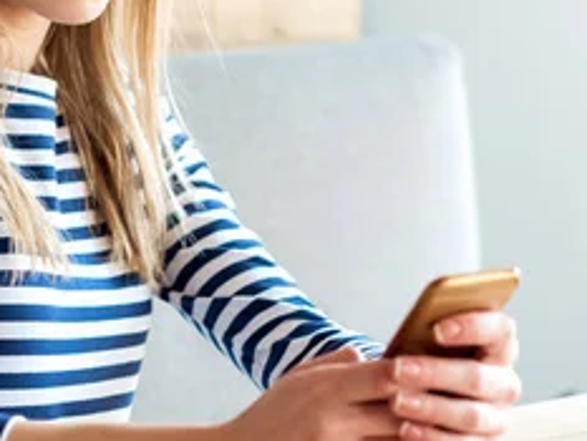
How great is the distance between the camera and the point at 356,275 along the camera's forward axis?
2411 millimetres

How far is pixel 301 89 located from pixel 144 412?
417 mm

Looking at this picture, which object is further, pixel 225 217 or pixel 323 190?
pixel 323 190

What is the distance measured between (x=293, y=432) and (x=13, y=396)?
0.41 meters

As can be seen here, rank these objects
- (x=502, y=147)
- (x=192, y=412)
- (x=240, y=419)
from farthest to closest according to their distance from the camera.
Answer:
1. (x=502, y=147)
2. (x=192, y=412)
3. (x=240, y=419)

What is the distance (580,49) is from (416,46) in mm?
508

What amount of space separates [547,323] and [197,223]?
1.37 m

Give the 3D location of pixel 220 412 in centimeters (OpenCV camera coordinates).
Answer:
(-8, 20, 228)

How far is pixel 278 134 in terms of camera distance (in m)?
2.34

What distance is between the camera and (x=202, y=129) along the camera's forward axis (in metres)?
2.26

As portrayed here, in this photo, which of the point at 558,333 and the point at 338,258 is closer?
the point at 338,258

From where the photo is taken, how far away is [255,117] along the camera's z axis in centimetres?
231

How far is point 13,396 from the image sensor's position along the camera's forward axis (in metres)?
1.54

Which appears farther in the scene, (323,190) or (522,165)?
(522,165)

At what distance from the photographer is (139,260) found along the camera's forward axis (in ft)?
5.32

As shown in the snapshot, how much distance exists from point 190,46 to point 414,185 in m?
0.31

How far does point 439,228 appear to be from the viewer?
2511 millimetres

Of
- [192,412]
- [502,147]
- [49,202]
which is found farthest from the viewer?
[502,147]

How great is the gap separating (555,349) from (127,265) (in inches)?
56.7

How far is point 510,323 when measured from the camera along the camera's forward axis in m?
1.24

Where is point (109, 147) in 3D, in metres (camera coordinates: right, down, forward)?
(-0.14, -0.06, 1.64)

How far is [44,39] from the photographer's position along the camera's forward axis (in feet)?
5.49

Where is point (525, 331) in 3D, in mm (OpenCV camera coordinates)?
(317, 151, 2930)
